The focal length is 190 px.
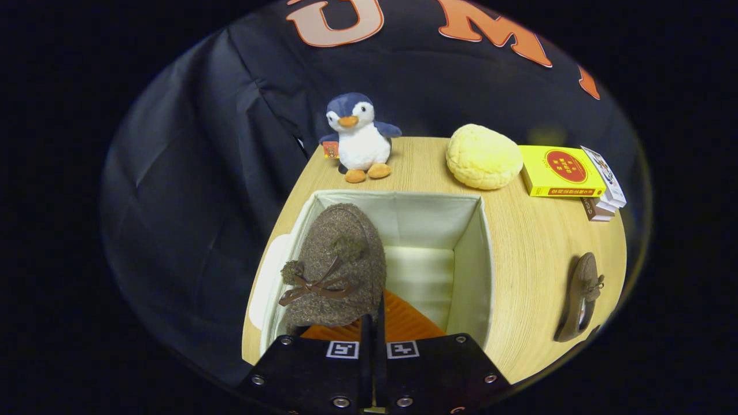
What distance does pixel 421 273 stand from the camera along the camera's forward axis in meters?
0.280

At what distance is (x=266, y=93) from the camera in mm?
559

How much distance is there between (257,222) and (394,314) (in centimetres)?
90.6

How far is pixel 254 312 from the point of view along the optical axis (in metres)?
0.297

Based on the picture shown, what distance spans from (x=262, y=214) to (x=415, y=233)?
81.2 centimetres

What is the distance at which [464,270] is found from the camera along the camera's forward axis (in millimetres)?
211

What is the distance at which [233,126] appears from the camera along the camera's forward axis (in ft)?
1.797

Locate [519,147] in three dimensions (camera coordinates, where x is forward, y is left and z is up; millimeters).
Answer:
(384, -421, 201)

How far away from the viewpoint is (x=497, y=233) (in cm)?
31.2

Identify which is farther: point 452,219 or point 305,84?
point 305,84

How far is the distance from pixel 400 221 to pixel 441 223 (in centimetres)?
5.3

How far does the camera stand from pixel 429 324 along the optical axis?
0.266ft

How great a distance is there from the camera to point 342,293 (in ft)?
0.348

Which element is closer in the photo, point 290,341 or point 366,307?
point 290,341

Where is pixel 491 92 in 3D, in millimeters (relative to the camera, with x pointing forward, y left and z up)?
(368, -355, 401)

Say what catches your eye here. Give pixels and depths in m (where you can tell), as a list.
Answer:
- plush penguin (360, 138): 0.395 m
- yellow box (561, 171)
- shoe (336, 265)
- yellow bun-shaped cushion (484, 156): 0.305 m
- open storage box (471, 254): 0.193 m

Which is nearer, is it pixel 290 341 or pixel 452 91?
pixel 290 341

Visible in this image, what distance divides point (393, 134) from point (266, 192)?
66.9 centimetres
